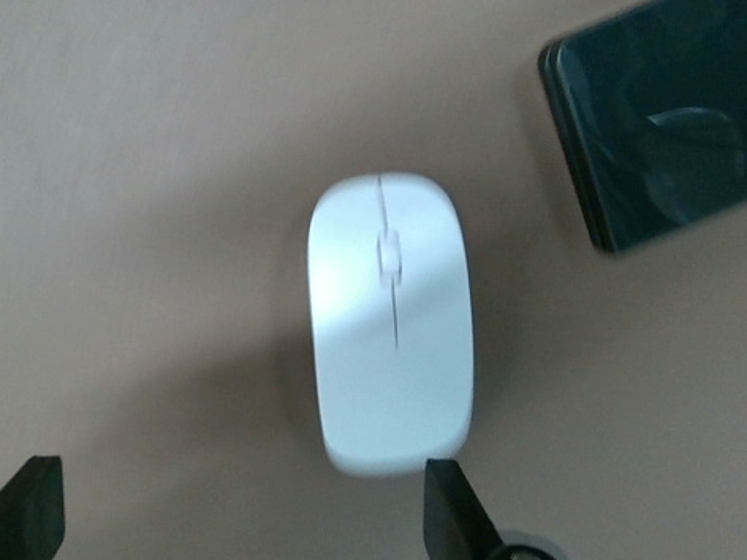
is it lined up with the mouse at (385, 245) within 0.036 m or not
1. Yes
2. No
2.
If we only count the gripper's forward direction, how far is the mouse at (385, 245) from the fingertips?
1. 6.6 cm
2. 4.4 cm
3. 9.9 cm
2.
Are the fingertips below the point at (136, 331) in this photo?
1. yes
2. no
1.
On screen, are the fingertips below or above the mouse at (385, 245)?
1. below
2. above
1.
